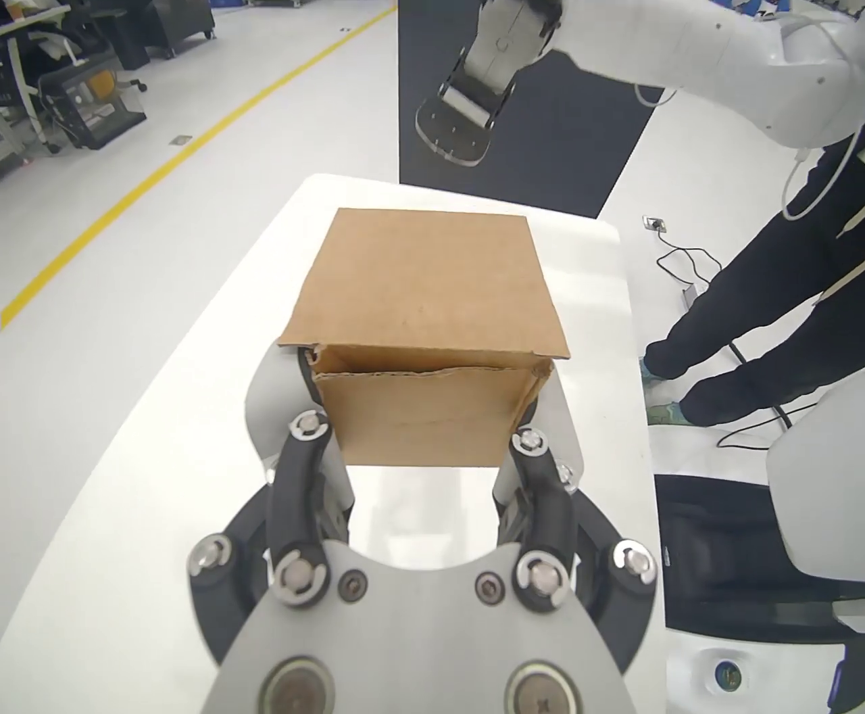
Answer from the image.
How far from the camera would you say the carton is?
10.9 cm.

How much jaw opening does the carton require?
8.4 cm.

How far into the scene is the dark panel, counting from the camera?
98.0 cm.

